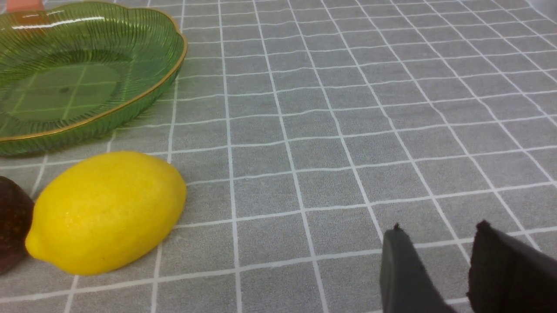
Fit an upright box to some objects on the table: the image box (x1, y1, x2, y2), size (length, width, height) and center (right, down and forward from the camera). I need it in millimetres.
1. yellow lemon: [25, 151, 187, 275]; [82, 55, 56]; [-95, 37, 237] mm

